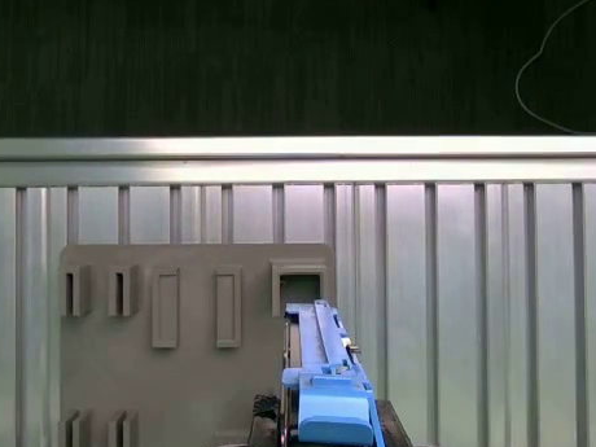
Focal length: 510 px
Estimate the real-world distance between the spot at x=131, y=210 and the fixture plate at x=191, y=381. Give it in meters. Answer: 0.137m.
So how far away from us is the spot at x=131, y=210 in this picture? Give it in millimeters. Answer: 392mm.
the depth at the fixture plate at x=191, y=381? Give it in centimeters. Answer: 38.8cm.
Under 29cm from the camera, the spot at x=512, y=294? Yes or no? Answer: No.
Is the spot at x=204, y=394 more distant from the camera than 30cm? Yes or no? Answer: Yes.
